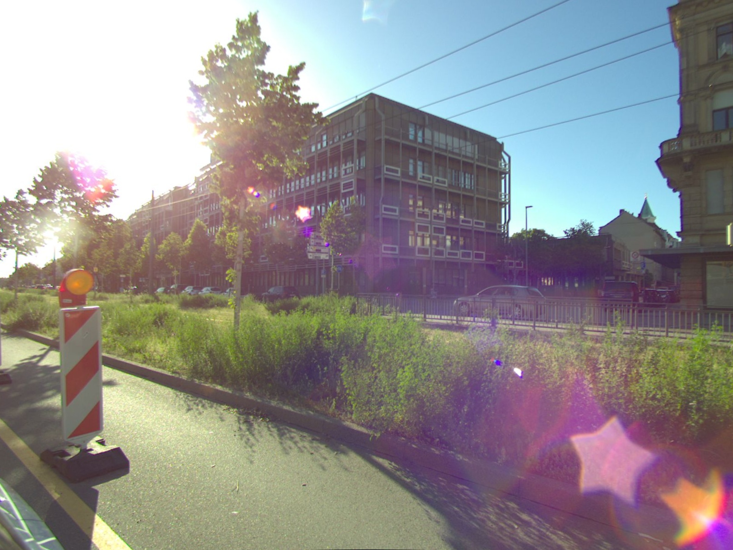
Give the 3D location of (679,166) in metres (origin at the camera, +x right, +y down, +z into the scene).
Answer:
(17.03, -5.73, 24.58)

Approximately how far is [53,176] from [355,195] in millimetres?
34114

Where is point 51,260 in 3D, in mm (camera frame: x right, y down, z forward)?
(-52131, -2340, 76471)

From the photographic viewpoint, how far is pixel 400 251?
50.2 metres

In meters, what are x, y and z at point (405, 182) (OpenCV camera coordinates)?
(4.21, -9.66, 48.93)

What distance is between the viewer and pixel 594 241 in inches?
2384

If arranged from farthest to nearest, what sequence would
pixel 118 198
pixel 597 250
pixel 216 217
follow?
pixel 216 217 > pixel 597 250 > pixel 118 198

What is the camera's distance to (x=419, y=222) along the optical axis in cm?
5062

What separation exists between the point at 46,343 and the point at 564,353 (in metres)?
12.0

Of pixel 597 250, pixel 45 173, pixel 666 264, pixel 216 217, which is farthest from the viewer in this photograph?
pixel 216 217

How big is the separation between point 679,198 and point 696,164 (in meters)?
3.80

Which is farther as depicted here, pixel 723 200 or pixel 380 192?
pixel 380 192

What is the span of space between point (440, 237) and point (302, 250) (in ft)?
54.4

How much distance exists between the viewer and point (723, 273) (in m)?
23.0

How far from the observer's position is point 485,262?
57791mm

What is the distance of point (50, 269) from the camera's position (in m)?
76.1

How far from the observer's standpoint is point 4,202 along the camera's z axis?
70.4 ft

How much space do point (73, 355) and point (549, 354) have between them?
9969 mm

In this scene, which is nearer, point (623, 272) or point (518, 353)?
point (518, 353)

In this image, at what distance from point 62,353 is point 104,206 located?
7446 millimetres

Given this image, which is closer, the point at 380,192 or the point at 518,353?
the point at 518,353

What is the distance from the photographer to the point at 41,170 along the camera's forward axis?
14.2 m

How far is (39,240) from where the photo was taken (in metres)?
22.6
